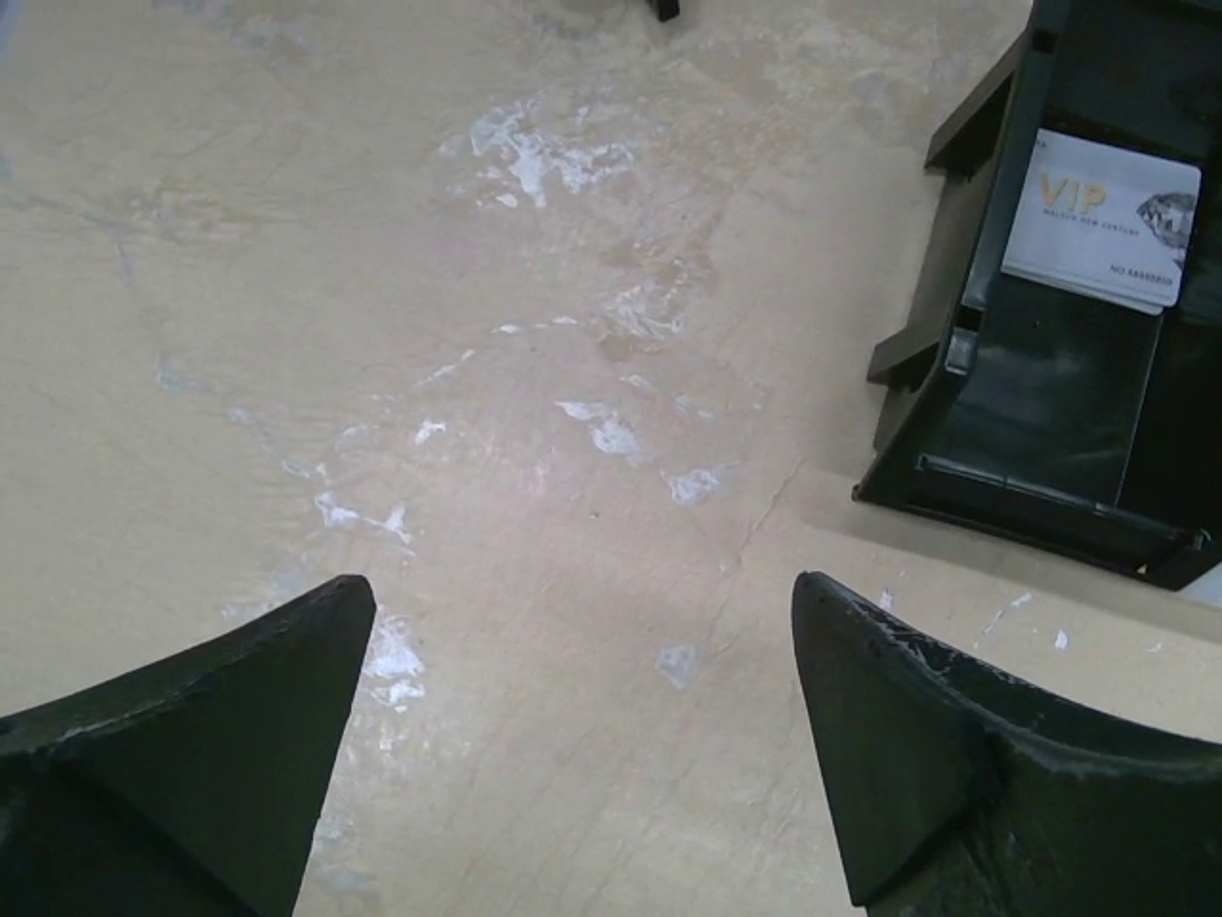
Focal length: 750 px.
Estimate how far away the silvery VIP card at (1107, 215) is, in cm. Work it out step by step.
True size ≈ 5.9 cm
Edge pixels: (1086, 293), (1125, 149)
Size in pixels = √((1125 - 1086)² + (293 - 149)²) = 149 px
Distance = focal length · true size / size in pixels = 750 · 5.9 / 149 = 29.7 cm
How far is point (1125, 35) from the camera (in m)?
0.243
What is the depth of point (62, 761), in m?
0.063
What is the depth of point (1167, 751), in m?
0.060
